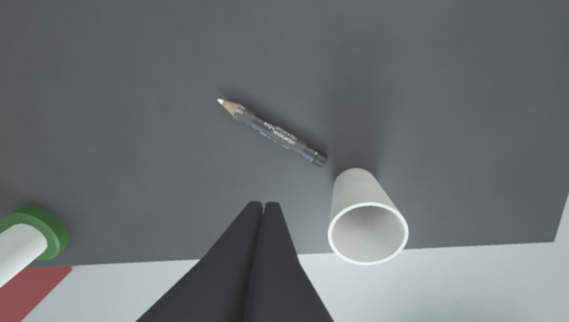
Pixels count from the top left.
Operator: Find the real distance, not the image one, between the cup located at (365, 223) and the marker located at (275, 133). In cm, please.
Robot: 15.0 centimeters or so.
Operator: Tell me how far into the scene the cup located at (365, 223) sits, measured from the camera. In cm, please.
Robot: The depth is 33.5 centimeters.
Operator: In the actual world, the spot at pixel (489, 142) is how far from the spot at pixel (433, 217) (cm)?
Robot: approx 11.2 centimeters
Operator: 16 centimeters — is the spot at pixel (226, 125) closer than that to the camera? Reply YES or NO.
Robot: NO
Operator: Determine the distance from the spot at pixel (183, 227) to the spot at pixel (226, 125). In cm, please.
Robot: Roughly 17.6 centimeters in a straight line.
